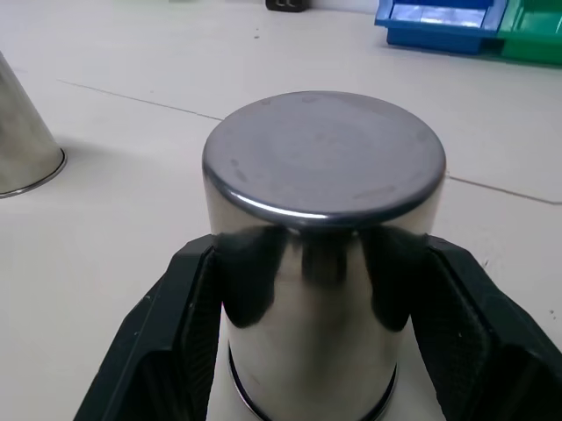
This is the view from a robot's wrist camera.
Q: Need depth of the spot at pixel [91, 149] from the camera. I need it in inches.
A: The depth is 9.4 in.
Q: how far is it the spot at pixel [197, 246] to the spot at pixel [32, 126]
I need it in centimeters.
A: Straight line: 17.3 cm.
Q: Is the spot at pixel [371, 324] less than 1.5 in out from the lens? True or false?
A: False
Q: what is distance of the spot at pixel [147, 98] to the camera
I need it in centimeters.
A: Approximately 30.8 cm.
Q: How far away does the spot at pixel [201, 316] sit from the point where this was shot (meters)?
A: About 0.070 m from the camera.
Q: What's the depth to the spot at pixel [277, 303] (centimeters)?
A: Around 7.0 cm.
